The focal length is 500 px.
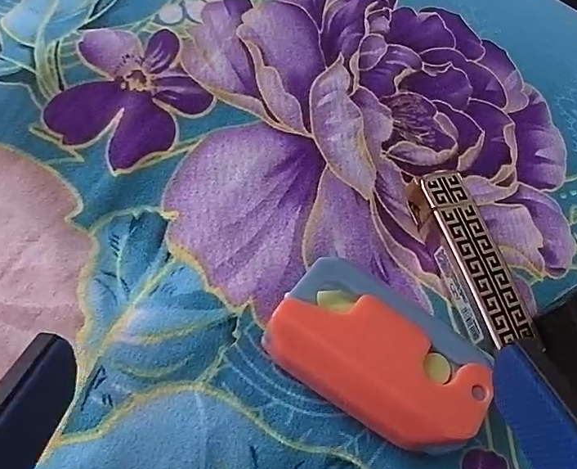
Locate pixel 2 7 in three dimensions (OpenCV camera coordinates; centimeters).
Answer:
(-13.8, -10.6, 19.5)

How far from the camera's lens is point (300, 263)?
0.558ft

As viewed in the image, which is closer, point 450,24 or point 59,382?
point 59,382

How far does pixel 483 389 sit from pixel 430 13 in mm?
214

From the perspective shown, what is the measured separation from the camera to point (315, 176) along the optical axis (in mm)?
189

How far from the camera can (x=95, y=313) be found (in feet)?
0.48

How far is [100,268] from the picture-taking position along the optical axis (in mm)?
154

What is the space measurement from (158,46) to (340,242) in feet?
0.38

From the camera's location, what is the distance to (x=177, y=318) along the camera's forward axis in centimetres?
15.0

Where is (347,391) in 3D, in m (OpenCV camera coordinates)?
(0.016, 0.044, 0.134)

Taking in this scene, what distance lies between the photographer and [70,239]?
0.16 m

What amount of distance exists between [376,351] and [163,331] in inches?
2.48

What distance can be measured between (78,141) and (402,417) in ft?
0.48

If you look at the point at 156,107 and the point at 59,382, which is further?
the point at 156,107

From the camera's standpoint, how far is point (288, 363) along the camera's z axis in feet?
0.46

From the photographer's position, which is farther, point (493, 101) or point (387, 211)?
point (493, 101)

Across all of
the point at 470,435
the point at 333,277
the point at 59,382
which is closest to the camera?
the point at 59,382

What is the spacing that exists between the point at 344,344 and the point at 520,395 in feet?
0.17

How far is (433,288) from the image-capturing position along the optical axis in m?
0.18

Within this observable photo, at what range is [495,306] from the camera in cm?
16.1

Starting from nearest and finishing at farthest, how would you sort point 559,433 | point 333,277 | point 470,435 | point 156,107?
point 559,433 < point 470,435 < point 333,277 < point 156,107

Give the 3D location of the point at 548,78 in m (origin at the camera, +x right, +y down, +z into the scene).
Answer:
(0.151, -0.087, 0.252)

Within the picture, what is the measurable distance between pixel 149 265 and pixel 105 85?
80 millimetres
